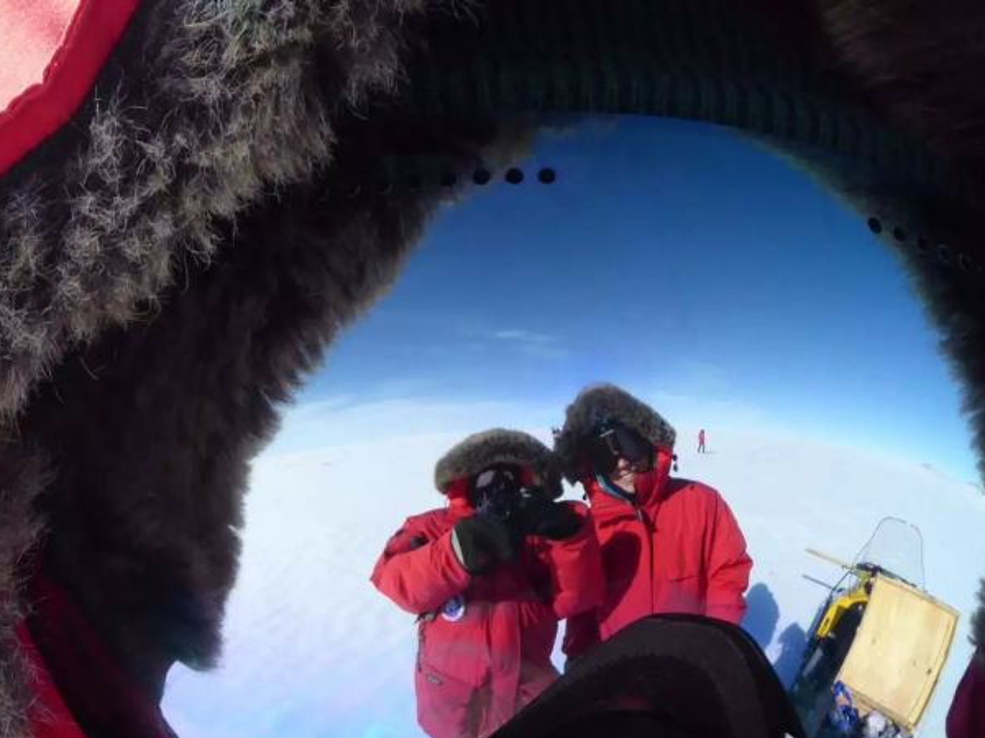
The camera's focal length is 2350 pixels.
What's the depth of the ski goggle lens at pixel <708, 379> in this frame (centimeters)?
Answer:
41 cm
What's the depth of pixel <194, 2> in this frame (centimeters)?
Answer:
38 cm
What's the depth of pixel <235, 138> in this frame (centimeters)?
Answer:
38 cm
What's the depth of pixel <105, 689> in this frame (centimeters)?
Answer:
45 cm
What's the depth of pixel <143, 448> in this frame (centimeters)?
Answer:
43 cm
